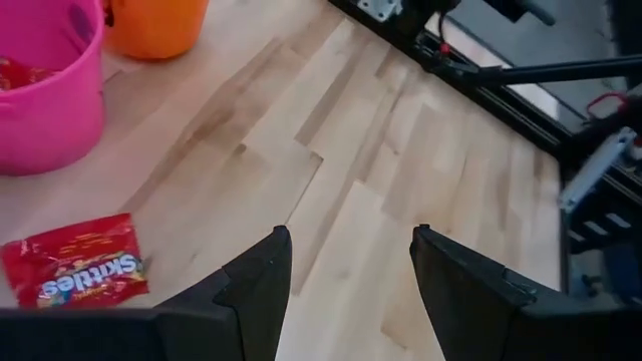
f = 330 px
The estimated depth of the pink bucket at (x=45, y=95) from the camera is 191 mm.
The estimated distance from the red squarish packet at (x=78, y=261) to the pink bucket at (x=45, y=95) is 122 mm.
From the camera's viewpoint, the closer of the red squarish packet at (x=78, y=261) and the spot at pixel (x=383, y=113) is the red squarish packet at (x=78, y=261).
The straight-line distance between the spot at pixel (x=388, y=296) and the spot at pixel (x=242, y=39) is 356 mm.
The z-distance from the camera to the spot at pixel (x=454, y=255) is 82 mm.
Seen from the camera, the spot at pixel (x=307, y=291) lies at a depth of 304 mm.
